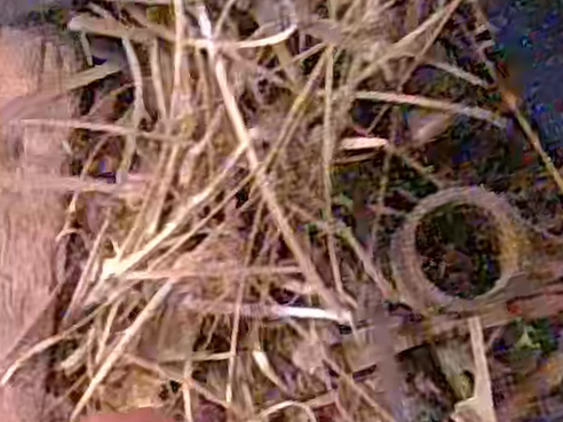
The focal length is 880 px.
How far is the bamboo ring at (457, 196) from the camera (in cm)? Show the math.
Endpoints: (390, 249), (523, 249)
True span: about 8.4 cm
Apparent span = 523 - 390 = 133 px
Distance = focal length * true span / apparent span = 880 * 8.4 / 133 = 55.6 cm
